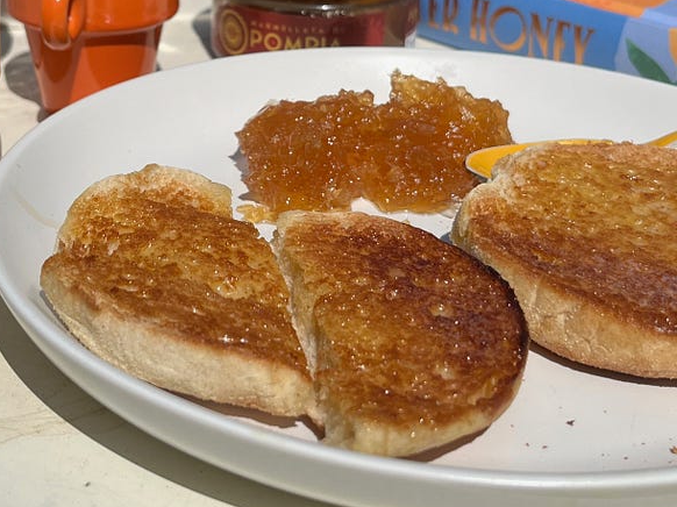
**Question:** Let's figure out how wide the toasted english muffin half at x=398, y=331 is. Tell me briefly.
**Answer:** About 2.4 in, judging by the image.

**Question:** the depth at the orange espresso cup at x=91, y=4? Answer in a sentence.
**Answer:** I'd estimate 23.7 in.

